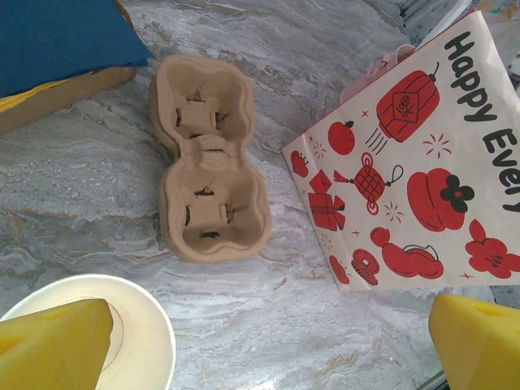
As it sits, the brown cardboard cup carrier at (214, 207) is 6 centimetres tall.
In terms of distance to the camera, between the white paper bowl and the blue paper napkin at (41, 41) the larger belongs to the blue paper napkin.
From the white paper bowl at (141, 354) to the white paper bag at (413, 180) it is 26 centimetres.
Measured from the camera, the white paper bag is 29 centimetres away.
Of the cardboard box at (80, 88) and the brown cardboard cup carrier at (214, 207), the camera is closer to the cardboard box.
